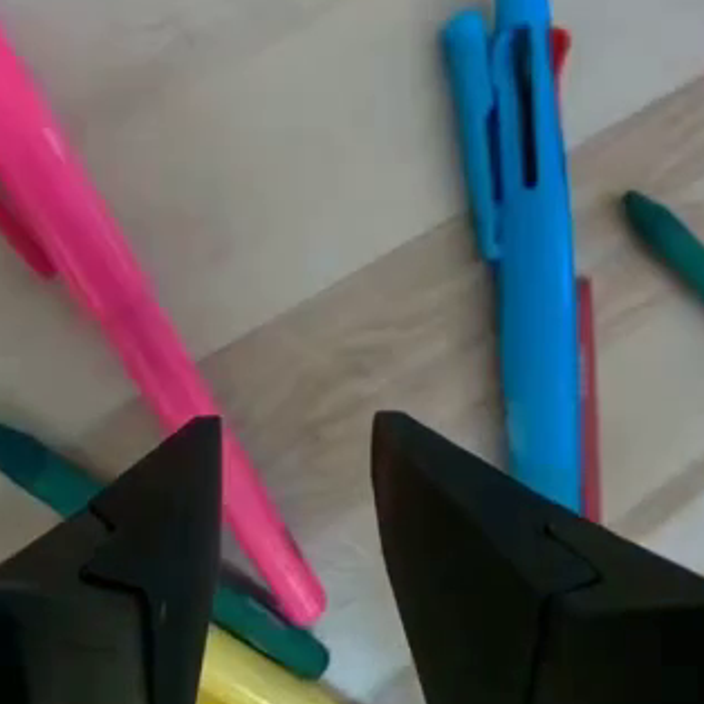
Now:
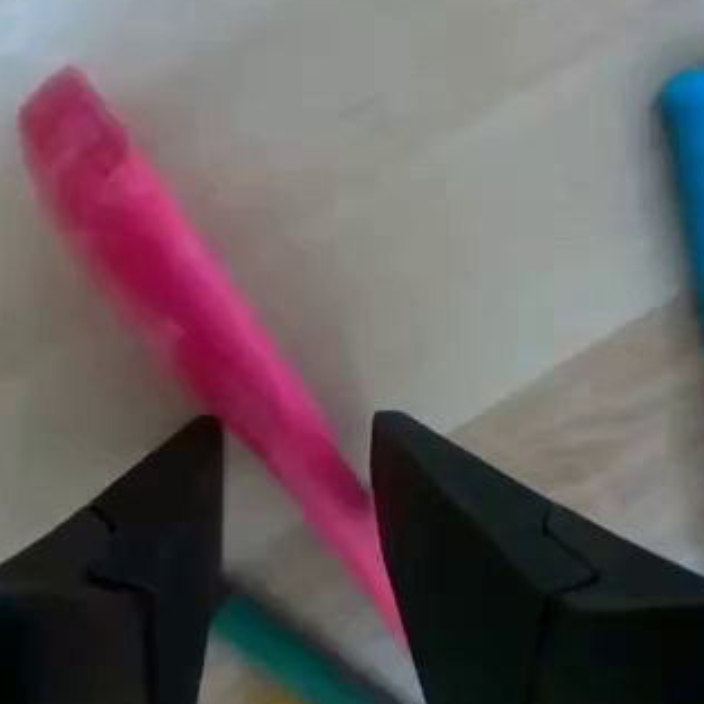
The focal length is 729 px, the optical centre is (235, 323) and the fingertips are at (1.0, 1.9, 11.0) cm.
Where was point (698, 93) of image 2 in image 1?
[470, 32]
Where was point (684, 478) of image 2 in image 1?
[460, 375]
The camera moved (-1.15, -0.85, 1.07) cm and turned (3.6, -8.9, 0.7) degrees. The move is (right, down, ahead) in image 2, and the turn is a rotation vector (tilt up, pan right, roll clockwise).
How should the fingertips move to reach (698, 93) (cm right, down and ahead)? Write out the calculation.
In image 1: (470, 32)
Lens distortion: small
Corrected for the turn = (470, 32) rotated by (-3.6, 8.9, -0.7) degrees = (592, 64)
Disparity in x = 592 - 698 = -106 px
Pixels from centre = 592 - 235 = 357 px
Depth = (focal length · move right - pixels from centre · move ahead) / disparity = (729 · (-1.15) - 357 · 1.07) / (-106) = (-838.35 - 381.99) / (-106) = -1220.34 / (-106) = 11.5 cm
Right of the camera = (x - centre x) · depth / focal length = (698 - 235) · 11.5 / 729 = 7.3 cm
Down from the camera = (y - centre y) · depth / focal length = (93 - 323) · 11.5 / 729 = -3.6 cm
From the fingertips = (right, down, depth) - fingertips = (7.3, -3.6, 11.5) - (1.0, 1.9, 11.0) = (6.3, -5.5, 0.5) cm
Between the fingers? no
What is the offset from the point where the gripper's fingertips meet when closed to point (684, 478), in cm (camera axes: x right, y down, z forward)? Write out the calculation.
In image 1: (460, 375)
Lens distortion: small
Corrected for the turn = (460, 375) rotated by (-3.6, 8.9, -0.7) degrees = (594, 423)
Disparity in x = 594 - 684 = -90 px
Pixels from centre = 594 - 235 = 359 px
Depth = (focal length · move right - pixels from centre · move ahead) / disparity = (729 · (-1.15) - 359 · 1.07) / (-90) = (-838.35 - 384.13) / (-90) = -1222.48 / (-90) = 13.6 cm
Right of the camera = (x - centre x) · depth / focal length = (684 - 235) · 13.6 / 729 = 8.4 cm
Down from the camera = (y - centre y) · depth / focal length = (478 - 323) · 13.6 / 729 = 2.9 cm
From the fingertips = (right, down, depth) - fingertips = (8.4, 2.9, 13.6) - (1.0, 1.9, 11.0) = (7.4, 1.0, 2.6) cm
Between the fingers? no
